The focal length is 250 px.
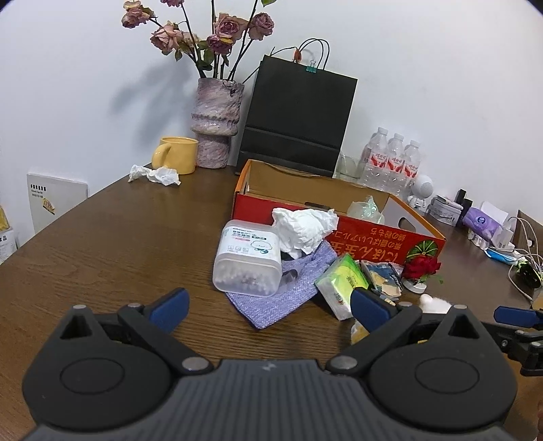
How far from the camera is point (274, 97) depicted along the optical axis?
0.580 metres

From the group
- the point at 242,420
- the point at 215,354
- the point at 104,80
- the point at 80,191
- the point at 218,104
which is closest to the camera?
the point at 242,420

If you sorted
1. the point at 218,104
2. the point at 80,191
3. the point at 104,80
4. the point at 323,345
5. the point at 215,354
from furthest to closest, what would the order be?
the point at 80,191
the point at 104,80
the point at 218,104
the point at 323,345
the point at 215,354

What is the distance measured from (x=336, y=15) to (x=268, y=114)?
1.379 ft

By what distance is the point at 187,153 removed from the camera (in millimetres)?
548

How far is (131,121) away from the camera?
693mm

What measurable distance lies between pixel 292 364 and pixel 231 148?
742mm

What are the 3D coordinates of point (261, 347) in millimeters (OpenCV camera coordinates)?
(-8, 100, 195)

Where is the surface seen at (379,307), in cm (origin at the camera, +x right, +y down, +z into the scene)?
(5.0, 3.7, 10.5)

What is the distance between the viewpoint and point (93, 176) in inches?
30.10

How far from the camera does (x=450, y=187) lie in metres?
0.787

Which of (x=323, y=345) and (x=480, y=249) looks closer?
(x=323, y=345)

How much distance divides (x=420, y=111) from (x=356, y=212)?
55.8 cm

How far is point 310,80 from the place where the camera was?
565 mm

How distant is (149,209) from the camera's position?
0.373 m

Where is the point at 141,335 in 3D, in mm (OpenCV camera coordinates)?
(-42, 35, 69)

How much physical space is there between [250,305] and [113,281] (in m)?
0.142

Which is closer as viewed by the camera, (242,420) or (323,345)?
(242,420)

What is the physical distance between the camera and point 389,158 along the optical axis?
2.297 ft

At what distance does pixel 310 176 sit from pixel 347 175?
257 millimetres

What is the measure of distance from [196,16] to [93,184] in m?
0.693

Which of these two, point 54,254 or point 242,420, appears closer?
point 242,420

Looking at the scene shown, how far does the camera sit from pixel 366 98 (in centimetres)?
67.1
